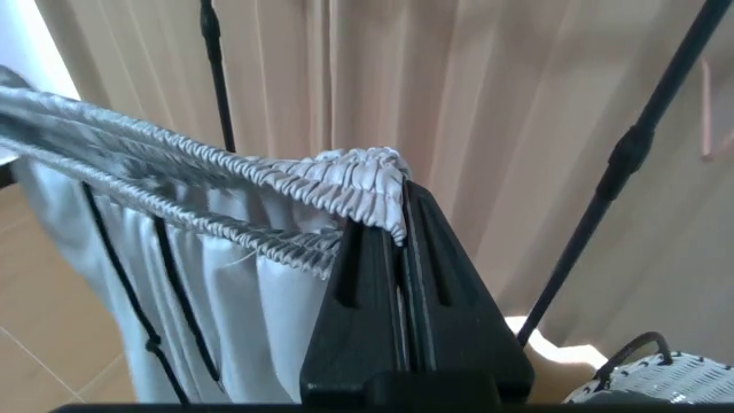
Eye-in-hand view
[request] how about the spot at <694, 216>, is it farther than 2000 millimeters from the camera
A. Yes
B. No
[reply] B
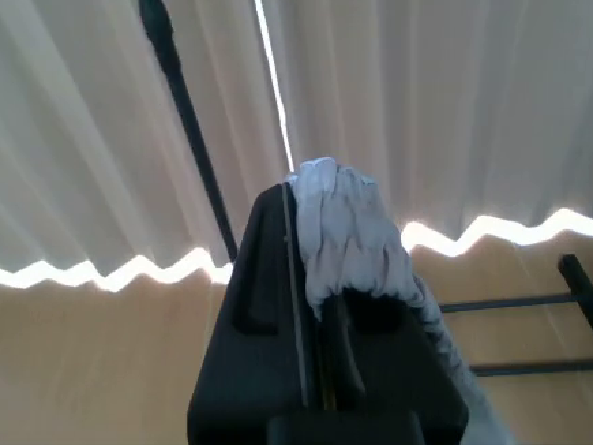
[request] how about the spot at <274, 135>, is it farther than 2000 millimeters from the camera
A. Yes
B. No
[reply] B
